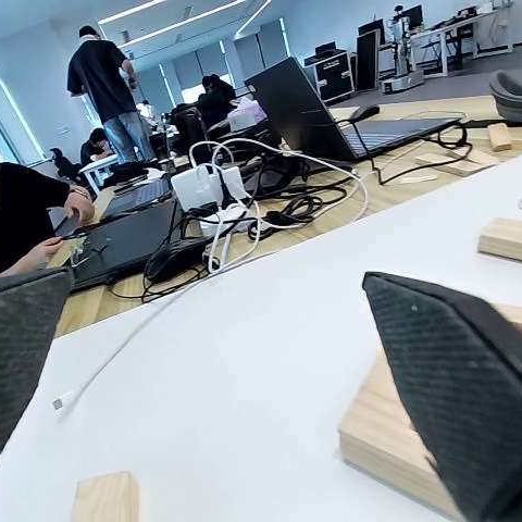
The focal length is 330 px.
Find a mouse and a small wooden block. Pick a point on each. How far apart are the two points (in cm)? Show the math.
Mouse: at (177, 256), depth: about 50.0 cm
Small wooden block: at (107, 499), depth: about 20.2 cm
Offset in the image plane: about 16.1 cm
Depth offset = 50.0 - 20.2 = 29.8 cm
Total distance = sqrt(offset in the image plane^2 + depth offset^2) = sqrt(16.1^2 + 29.8^2) = 33.9 cm
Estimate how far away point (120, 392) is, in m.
0.311
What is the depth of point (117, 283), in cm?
55.6
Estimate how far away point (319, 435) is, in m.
0.212
